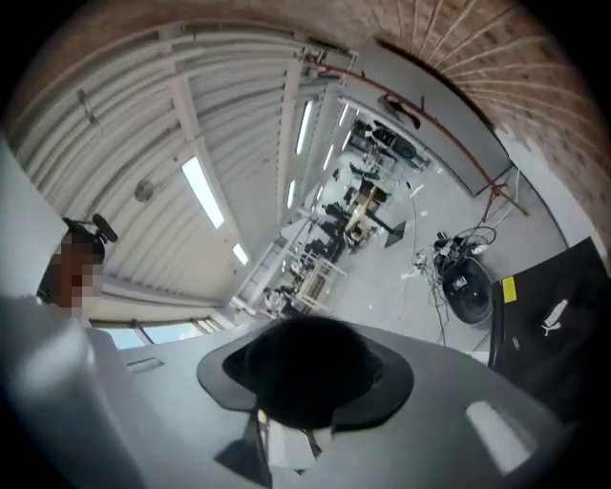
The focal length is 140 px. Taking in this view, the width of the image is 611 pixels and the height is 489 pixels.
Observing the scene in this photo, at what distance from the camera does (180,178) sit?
134.0 centimetres

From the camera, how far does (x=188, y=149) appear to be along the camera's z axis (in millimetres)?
1170

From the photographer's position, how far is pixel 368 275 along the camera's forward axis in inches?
89.34

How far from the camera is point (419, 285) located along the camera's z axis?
3.752 feet

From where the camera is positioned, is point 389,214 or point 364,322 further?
point 389,214

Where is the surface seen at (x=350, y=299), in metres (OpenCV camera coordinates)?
(0.786, 0.871, 2.409)

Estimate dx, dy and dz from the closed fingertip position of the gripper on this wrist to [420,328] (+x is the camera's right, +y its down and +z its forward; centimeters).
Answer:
(90.6, 56.1, 77.0)

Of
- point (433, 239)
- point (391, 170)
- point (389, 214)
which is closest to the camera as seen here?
point (433, 239)

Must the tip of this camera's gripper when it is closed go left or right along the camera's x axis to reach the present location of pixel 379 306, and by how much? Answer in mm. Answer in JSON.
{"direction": "right", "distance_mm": 888}

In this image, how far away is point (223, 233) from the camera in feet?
9.54

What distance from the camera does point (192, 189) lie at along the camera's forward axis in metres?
1.30

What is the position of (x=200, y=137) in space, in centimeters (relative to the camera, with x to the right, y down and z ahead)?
(-111.9, -120.3, 109.5)

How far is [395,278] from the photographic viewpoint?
156.1cm

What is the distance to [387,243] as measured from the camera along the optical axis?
7.298 feet

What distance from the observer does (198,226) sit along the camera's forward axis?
6.837ft

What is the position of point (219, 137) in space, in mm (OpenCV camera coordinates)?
(-1177, -1529, 1479)

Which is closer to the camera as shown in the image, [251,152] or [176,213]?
[176,213]

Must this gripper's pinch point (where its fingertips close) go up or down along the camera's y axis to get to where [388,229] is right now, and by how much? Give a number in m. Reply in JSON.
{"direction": "up", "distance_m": 0.372}

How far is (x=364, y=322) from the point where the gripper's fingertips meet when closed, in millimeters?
1930

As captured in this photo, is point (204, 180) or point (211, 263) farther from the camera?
point (211, 263)

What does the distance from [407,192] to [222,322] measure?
5.44m

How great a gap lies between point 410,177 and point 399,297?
8.765ft

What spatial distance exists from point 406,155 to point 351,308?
2803mm

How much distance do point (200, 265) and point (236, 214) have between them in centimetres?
136.8

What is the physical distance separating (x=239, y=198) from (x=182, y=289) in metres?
2.25

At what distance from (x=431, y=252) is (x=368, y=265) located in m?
1.38

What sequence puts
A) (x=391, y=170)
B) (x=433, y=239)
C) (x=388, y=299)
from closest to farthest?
(x=433, y=239), (x=388, y=299), (x=391, y=170)
